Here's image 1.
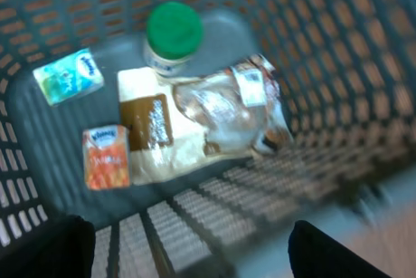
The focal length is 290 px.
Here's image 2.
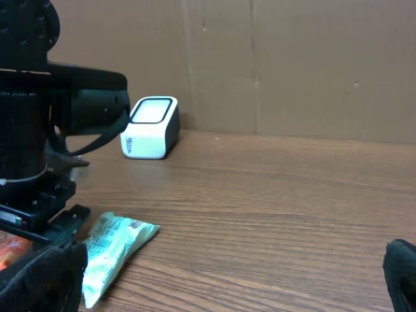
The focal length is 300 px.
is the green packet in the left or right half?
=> left
